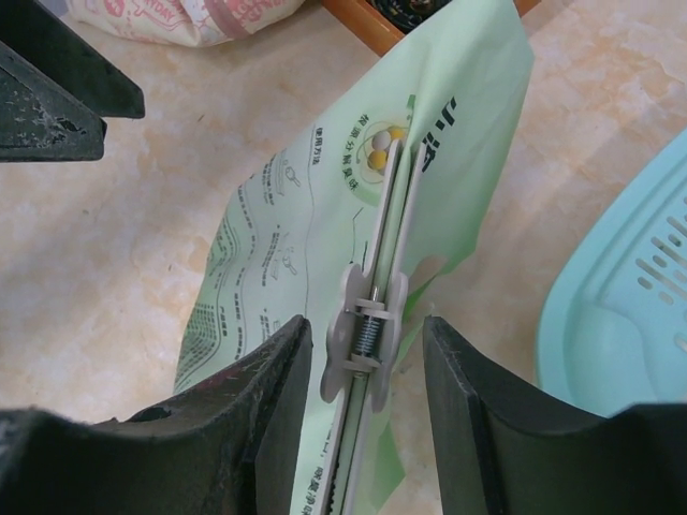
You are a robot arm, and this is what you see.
Question: left/right distance from the fingertips to the pale green printed plastic bag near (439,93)
(in centimeters)
Answer: 2.7 cm to the right

Question: How much further along its pointing direction must the tool tip go to reach the level of the pale green printed plastic bag? (in centimeters)
Answer: 8.7 cm

